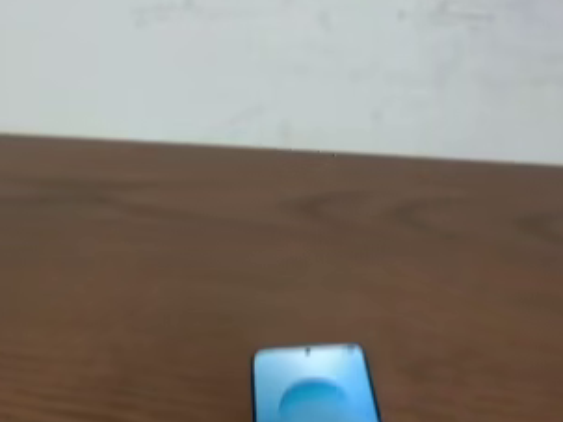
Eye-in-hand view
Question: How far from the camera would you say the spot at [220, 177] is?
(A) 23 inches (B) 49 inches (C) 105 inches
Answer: A

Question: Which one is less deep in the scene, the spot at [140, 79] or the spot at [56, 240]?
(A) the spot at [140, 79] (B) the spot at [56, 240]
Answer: B

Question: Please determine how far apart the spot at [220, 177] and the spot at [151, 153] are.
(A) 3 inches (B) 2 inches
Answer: A

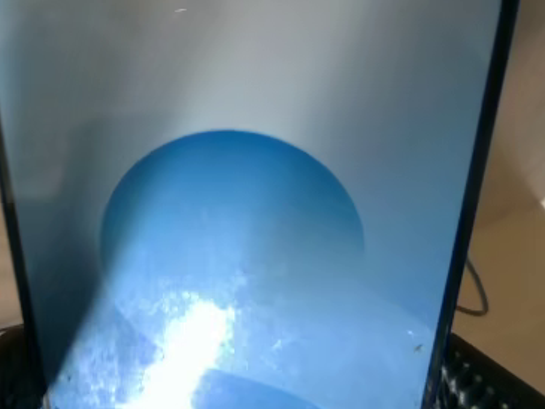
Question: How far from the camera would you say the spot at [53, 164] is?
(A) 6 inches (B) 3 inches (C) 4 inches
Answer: B

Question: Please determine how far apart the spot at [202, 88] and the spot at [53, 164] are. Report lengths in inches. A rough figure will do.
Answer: 1 inch.

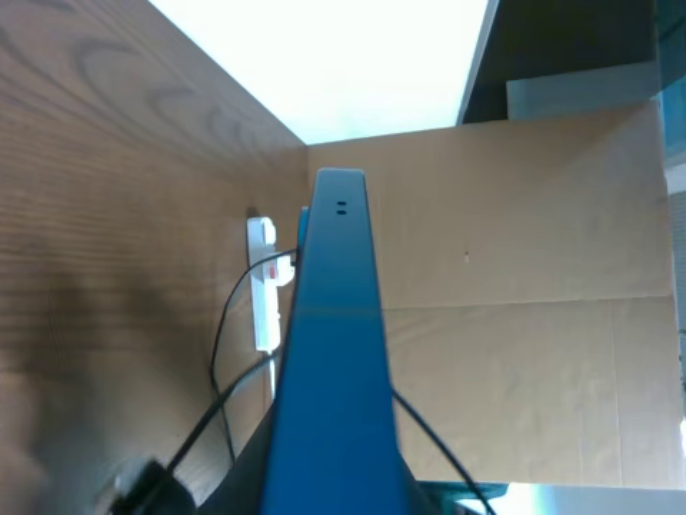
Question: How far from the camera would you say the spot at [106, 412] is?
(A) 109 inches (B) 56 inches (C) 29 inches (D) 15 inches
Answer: D

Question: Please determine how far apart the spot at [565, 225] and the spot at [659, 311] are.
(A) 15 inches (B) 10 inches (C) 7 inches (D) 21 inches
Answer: B

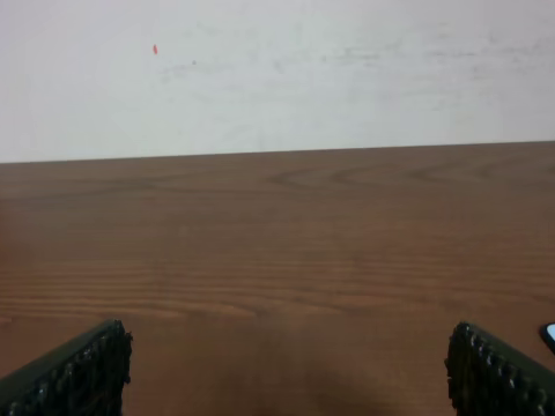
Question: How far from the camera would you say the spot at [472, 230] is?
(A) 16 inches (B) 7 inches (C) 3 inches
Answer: A

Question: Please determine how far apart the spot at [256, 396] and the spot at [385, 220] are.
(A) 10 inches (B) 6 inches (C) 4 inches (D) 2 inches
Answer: A

